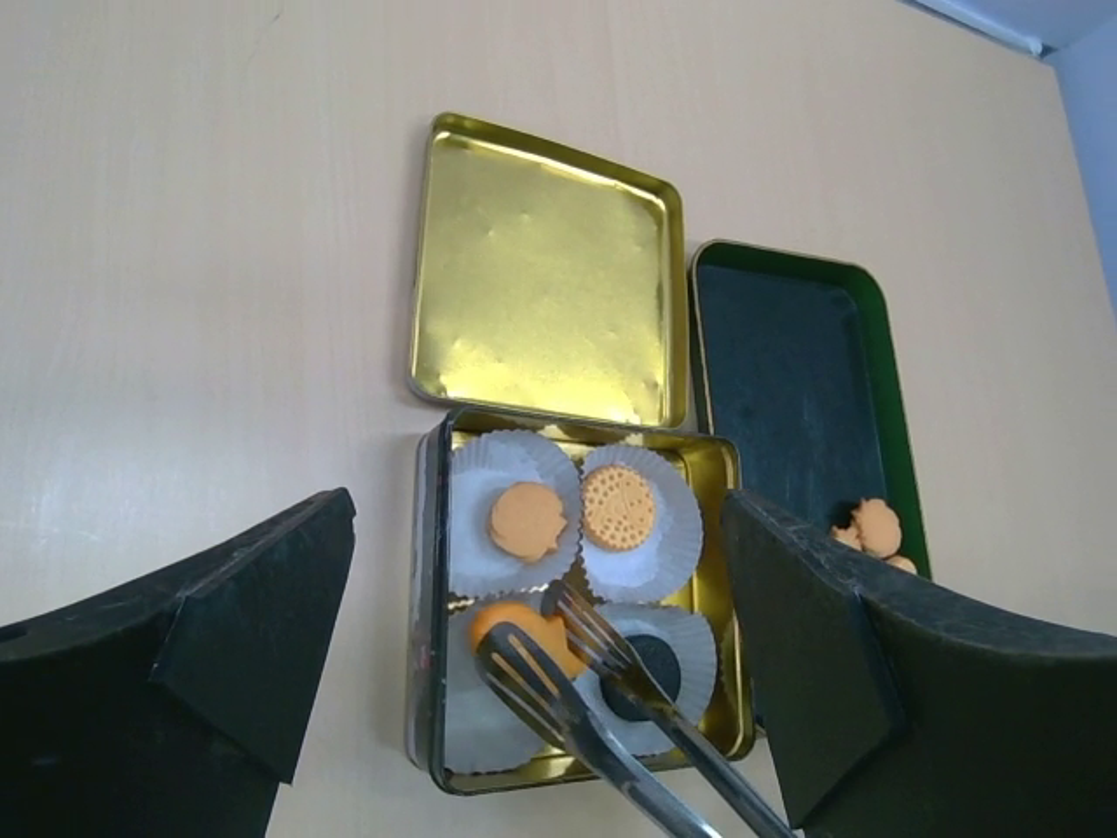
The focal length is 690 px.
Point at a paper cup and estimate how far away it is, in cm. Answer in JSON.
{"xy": [501, 458], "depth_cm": 36.1}
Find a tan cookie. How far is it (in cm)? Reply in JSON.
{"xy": [618, 505], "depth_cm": 38.6}
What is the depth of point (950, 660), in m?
0.063
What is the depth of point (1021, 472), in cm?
58.3
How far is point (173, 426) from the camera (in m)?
0.313
